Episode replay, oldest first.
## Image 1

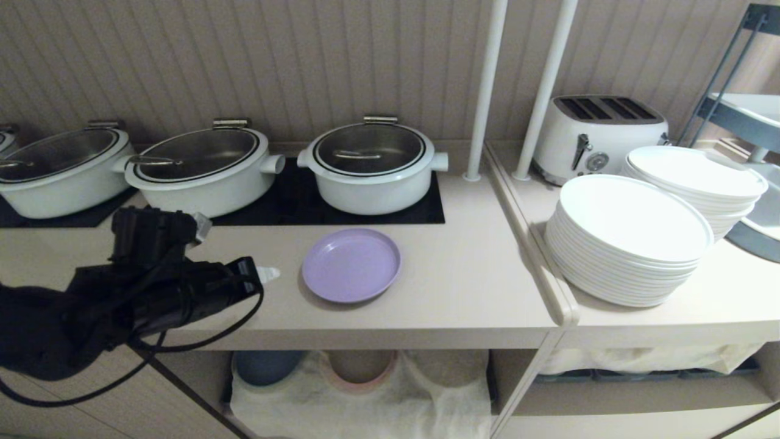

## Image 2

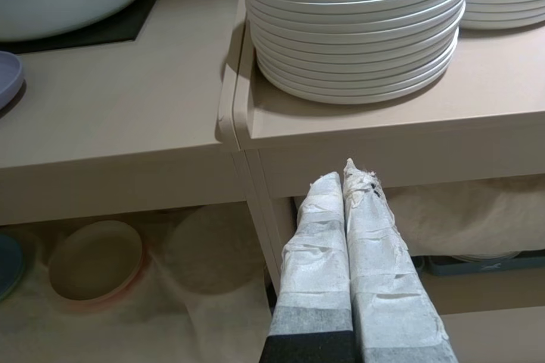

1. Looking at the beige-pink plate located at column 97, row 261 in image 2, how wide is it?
191 mm.
